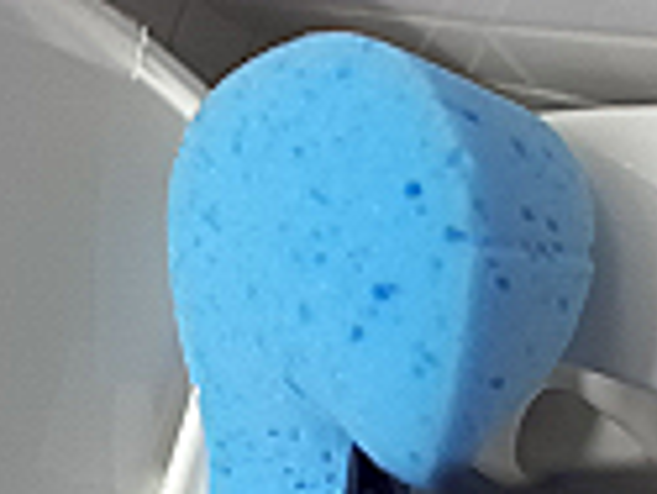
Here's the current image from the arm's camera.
Q1. Between pixel (165, 34) and pixel (81, 128), what's closest to the camera?
A1. Pixel (81, 128).

Q2. Between pixel (81, 55) and pixel (459, 44), what's closest to the camera?
A2. Pixel (81, 55).

Q3. what depth is pixel (118, 396) at
Report lengths in metres.
A3. 0.246 m.

Q4. Depth estimate for pixel (155, 412), please. Report lengths in metres.
A4. 0.257 m.

Q5. Can you measure pixel (144, 370) to pixel (165, 34) in metres?
A5. 0.348 m.

Q6. Distance from pixel (459, 44) to pixel (155, 412) in metres?
A6. 0.268 m.

